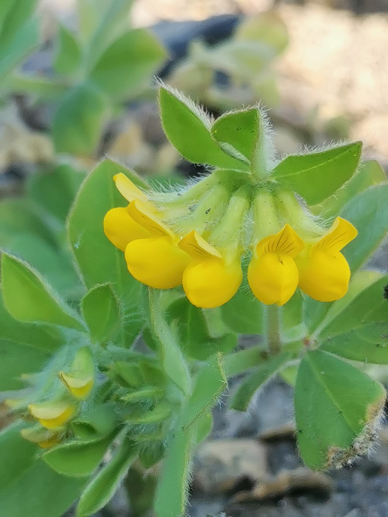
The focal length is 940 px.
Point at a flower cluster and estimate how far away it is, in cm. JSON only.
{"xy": [225, 239], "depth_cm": 8.8}
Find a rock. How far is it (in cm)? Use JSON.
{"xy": [288, 485], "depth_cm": 11.5}
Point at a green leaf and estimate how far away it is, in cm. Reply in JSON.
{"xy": [95, 239], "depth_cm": 10.4}
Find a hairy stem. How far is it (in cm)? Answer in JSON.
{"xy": [273, 330], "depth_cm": 9.7}
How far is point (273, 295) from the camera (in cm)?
8.4
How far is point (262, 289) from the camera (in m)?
0.084
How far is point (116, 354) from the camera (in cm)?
9.3
